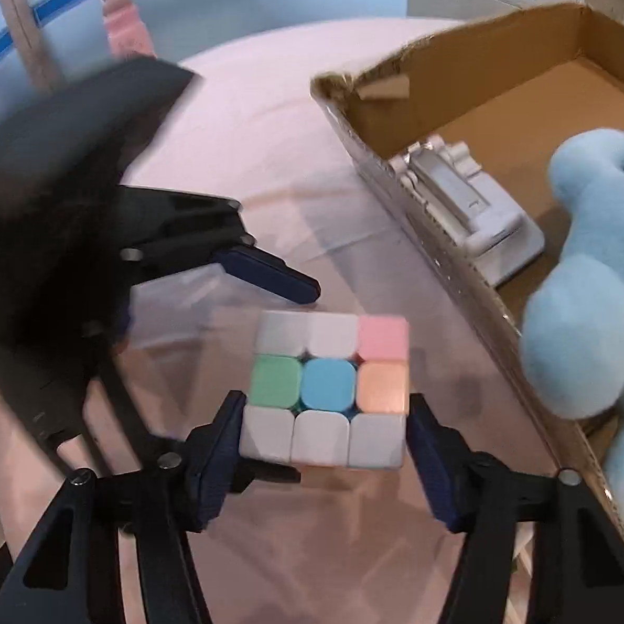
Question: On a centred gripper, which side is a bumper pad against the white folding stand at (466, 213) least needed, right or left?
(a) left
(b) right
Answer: a

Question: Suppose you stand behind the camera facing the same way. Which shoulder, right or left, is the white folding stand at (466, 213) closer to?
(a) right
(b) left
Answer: a

